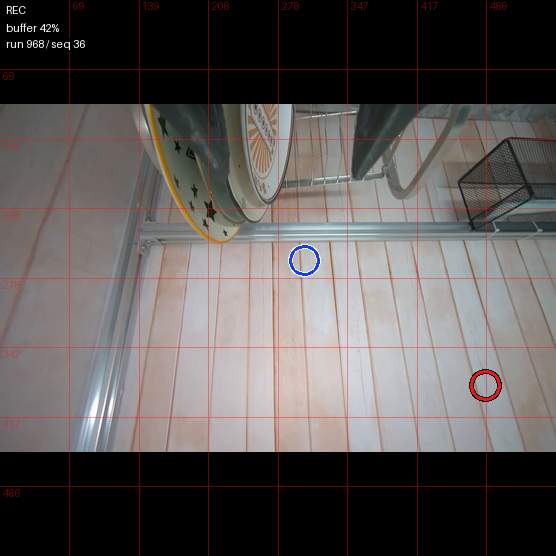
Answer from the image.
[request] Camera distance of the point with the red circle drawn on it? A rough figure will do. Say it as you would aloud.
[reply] thirty-seven centimetres
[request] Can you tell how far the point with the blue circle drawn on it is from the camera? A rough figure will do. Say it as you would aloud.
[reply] forty-five centimetres
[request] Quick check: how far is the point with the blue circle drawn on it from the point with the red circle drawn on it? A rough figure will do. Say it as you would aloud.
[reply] forty-six centimetres
